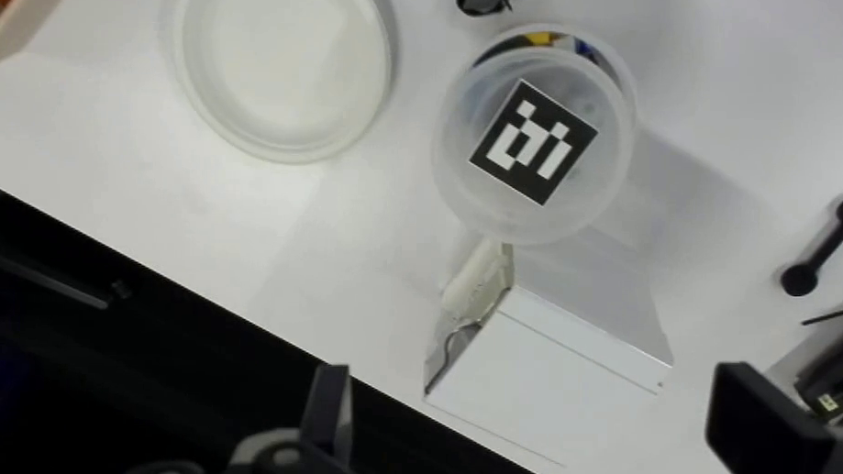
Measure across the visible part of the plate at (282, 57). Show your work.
Actual size ≈ 15.2 cm
Opposite edges: (174, 64), (393, 64)
Size in pixels = 393 − 174 = 219 px
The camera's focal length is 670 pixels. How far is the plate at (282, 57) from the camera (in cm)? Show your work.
Distance from the camera = focal length × actual size / size in pixels = 670 × 15.2 / 219 = 46.5 cm
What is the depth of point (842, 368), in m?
0.521
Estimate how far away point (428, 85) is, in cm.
46.6
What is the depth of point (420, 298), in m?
0.573
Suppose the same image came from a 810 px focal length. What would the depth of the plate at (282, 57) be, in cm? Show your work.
Distance from the camera = focal length × actual size / size in pixels = 810 × 15.2 / 219 = 56.2 cm
